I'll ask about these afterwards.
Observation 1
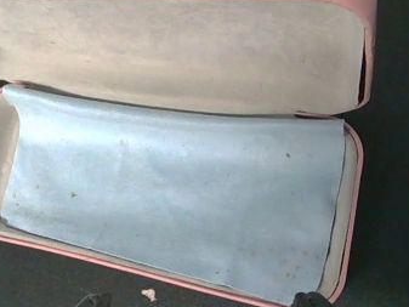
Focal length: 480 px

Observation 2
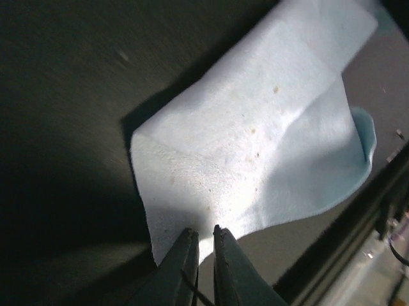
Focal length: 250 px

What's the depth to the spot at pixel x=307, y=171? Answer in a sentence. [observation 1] The distance from the camera to the spot at pixel x=307, y=171 is 170 millimetres.
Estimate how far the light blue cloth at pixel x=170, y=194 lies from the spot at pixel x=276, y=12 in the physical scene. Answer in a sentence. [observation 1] Taking depth into account, the spot at pixel x=276, y=12 and the light blue cloth at pixel x=170, y=194 are 94 millimetres apart.
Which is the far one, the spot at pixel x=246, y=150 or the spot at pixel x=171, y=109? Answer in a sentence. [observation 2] Between the spot at pixel x=246, y=150 and the spot at pixel x=171, y=109, the object deeper in the scene is the spot at pixel x=246, y=150.
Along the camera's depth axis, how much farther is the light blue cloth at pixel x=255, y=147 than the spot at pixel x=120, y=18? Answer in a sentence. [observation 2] The extra depth of the light blue cloth at pixel x=255, y=147 over the spot at pixel x=120, y=18 is 50 millimetres.
